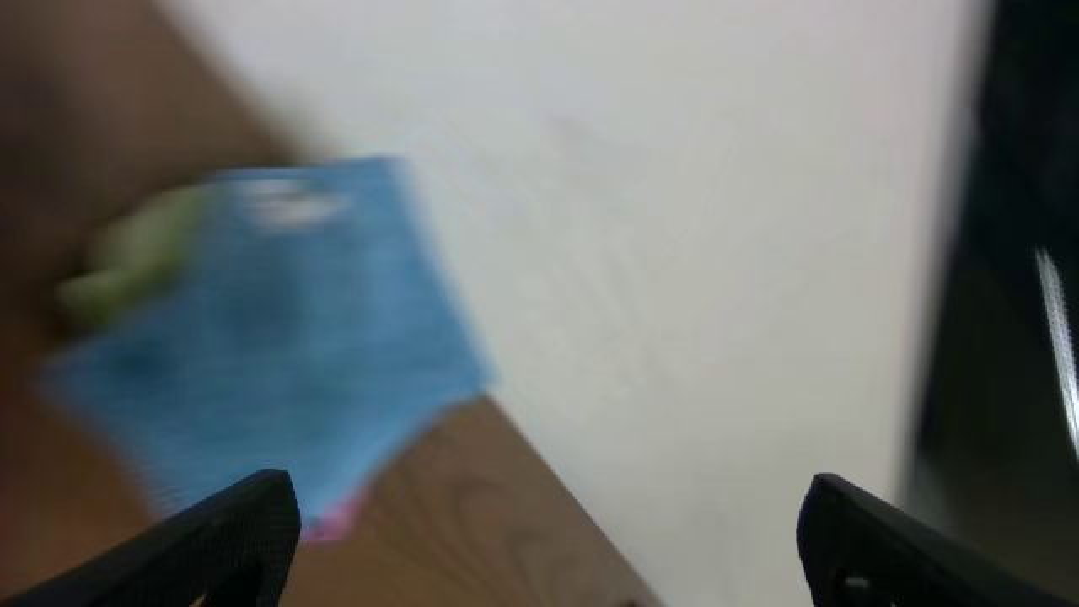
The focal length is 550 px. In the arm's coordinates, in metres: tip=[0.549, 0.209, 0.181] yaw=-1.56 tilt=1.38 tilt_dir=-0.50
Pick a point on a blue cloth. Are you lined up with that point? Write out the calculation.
Blue cloth: pixel (297, 359)
Spot straight below the gripper: left of the picture
Gap right in the picture ≈ 0.039 m
Gap up in the picture ≈ 0.066 m
Picture right, in the arm's axes = (cos(yaw), sin(yaw)) = (cos(-1.56), sin(-1.56)) = (0.011, -1.000)
Picture up, in the arm's axes = (-sin(yaw), cos(yaw)) = (1.000, 0.011)
Move = gap right * picture right + gap up * picture up = 0.039 * (0.011, -1.000) + 0.066 * (1.000, 0.011) = (0.066, -0.038) m
New position = tip + move = (0.549, 0.209) + (0.066, -0.038) = (0.615, 0.171) m
Distance to move = sqrt(0.066^2 + (-0.038)^2) = 0.076 m
Lined up (within 0.02 m)? 0.076 >= 0.02, so no
